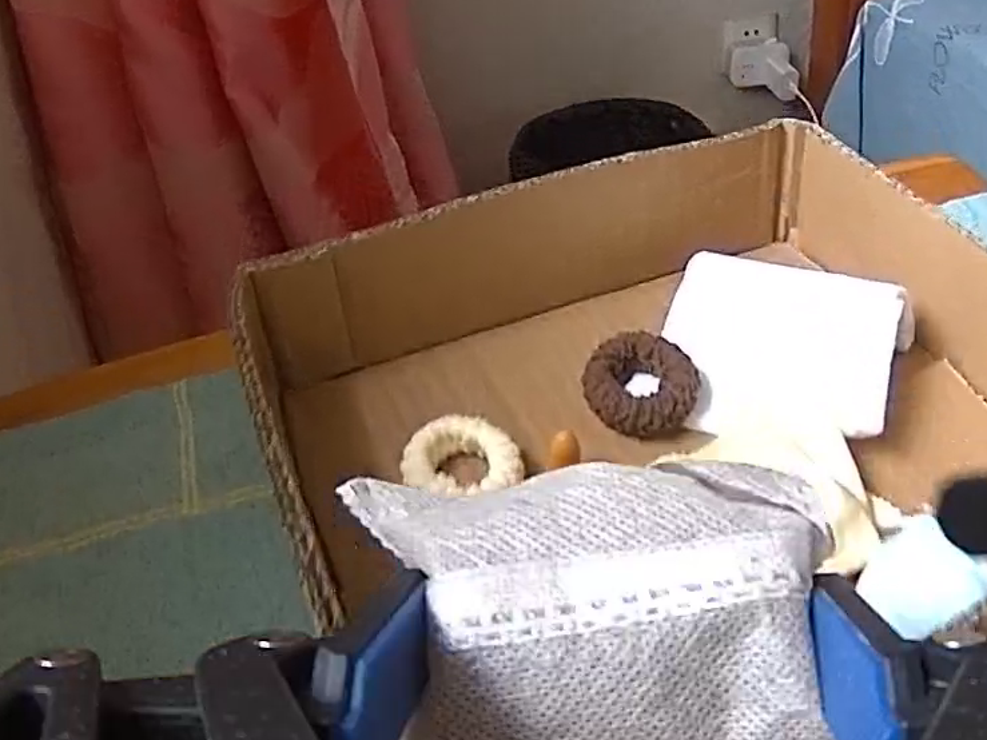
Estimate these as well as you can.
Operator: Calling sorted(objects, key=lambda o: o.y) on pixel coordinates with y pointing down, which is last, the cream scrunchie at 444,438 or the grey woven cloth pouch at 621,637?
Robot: the grey woven cloth pouch
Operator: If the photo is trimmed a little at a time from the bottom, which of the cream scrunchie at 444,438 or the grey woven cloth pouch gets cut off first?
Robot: the grey woven cloth pouch
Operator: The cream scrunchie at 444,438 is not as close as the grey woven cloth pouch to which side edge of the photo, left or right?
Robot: right
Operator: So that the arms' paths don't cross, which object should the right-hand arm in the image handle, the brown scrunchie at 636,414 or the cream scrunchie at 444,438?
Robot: the brown scrunchie
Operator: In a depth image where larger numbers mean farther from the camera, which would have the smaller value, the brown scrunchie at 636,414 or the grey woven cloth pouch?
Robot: the grey woven cloth pouch
